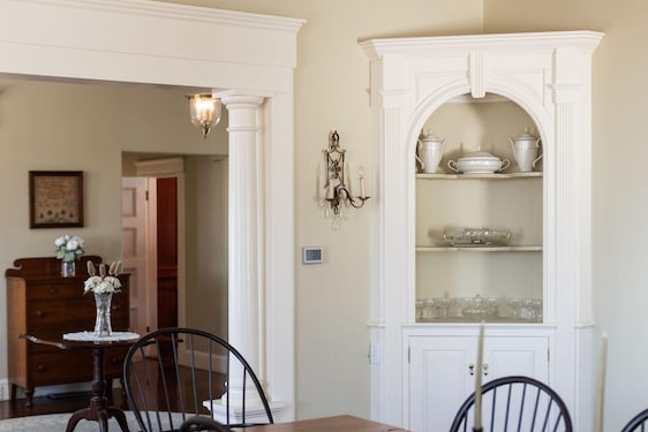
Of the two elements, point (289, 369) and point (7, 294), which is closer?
point (289, 369)

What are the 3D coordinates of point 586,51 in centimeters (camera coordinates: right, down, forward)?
(129, -81, 476)

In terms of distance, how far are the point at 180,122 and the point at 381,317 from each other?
13.6 feet

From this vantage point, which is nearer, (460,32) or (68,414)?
(460,32)

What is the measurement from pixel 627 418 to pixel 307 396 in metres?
1.56

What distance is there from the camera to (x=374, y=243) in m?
4.97

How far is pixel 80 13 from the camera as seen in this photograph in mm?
4126

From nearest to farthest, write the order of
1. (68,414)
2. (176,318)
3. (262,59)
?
(262,59) < (68,414) < (176,318)

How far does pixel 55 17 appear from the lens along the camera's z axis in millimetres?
4064

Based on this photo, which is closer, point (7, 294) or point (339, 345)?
point (339, 345)

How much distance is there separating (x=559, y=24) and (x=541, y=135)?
1.89 feet

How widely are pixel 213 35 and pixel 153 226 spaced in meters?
5.75

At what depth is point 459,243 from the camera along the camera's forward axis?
204 inches

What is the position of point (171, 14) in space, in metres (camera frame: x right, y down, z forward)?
(-0.68, -0.90, 4.35)

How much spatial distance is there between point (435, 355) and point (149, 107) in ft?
14.3

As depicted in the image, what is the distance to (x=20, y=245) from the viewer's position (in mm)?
7739

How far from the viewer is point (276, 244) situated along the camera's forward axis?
15.5 feet

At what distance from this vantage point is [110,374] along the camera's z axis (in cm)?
787

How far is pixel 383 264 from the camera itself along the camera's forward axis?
4.93m

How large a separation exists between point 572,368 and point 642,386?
0.35 m

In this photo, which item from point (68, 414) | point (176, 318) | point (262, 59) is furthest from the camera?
point (176, 318)

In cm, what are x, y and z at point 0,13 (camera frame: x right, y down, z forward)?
(-131, -82, 395)

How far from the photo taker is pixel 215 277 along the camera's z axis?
9.17m
